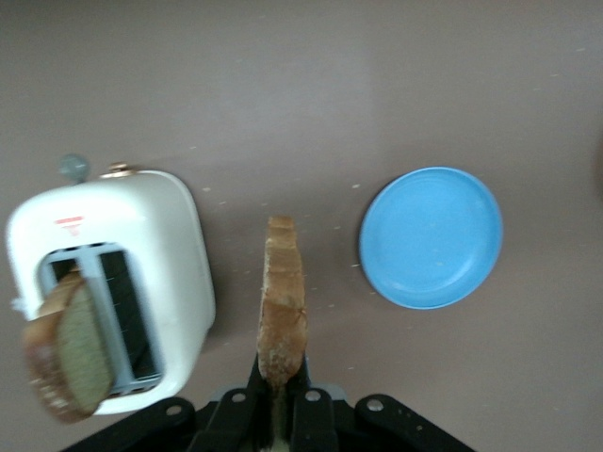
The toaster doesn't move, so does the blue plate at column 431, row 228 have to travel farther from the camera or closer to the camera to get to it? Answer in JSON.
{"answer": "closer"}

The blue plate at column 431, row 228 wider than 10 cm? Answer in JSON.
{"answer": true}

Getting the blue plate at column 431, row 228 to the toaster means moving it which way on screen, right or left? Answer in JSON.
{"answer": "left"}

